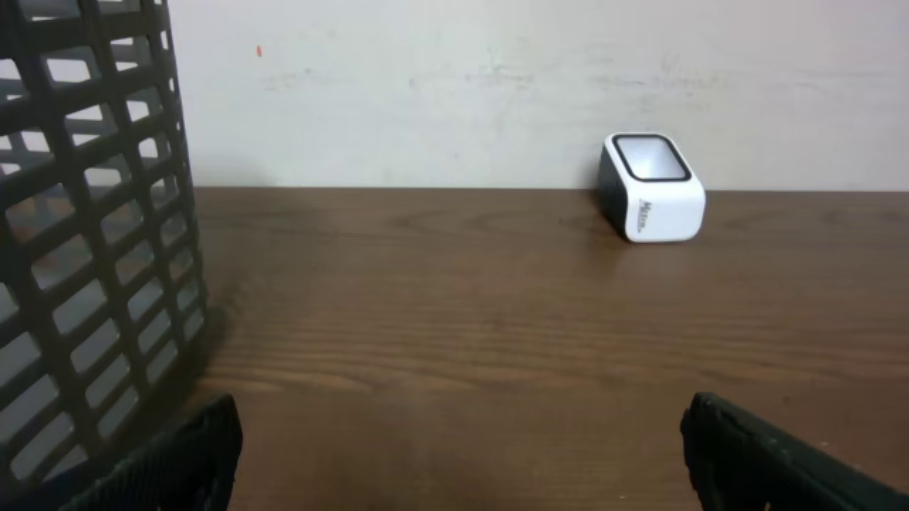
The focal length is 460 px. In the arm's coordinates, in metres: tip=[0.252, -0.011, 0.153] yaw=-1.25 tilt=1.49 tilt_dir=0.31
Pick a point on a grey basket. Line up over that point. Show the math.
Grey basket: at (102, 288)
Where the gripper would land: below the picture
Gap right in the picture ≈ -0.161 m
Gap up in the picture ≈ 0.109 m
Picture right, in the arm's axes = (cos(yaw), sin(yaw)) = (cos(-1.25), sin(-1.25)) = (0.315, -0.949)
Picture up, in the arm's axes = (-sin(yaw), cos(yaw)) = (0.949, 0.315)
Move = gap right · picture right + gap up · picture up = -0.161 · (0.315, -0.949) + 0.109 · (0.949, 0.315) = (0.053, 0.187) m
Goal = tip + move = (0.252, -0.011) + (0.053, 0.187) = (0.305, 0.176) m
Length of the move = √(0.053² + 0.187²) = 0.194 m
Lined up before moving (within 0.02 m)? 0.194 ≥ 0.02, so no
